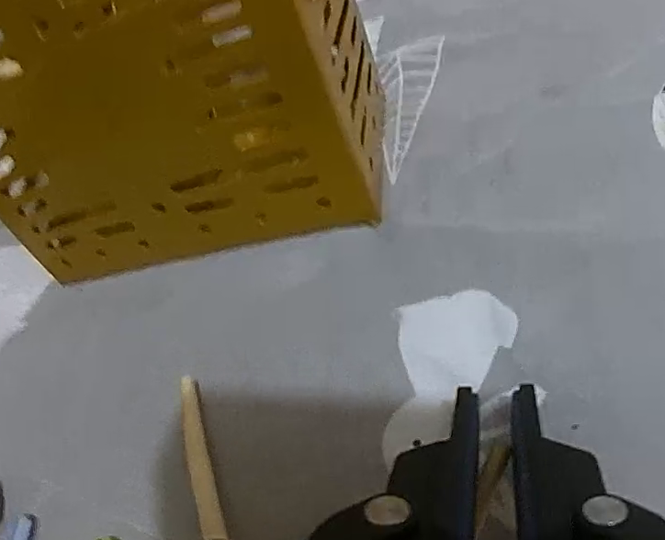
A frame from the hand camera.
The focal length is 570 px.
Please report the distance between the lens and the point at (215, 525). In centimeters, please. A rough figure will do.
14 cm
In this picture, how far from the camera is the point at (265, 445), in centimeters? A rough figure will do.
15 cm
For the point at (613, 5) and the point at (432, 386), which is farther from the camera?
the point at (613, 5)
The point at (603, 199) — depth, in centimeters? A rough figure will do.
16 cm
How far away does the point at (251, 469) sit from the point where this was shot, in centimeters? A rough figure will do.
15 cm
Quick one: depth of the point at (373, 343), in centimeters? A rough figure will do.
16 cm
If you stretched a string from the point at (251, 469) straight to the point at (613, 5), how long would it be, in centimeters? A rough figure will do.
24 cm
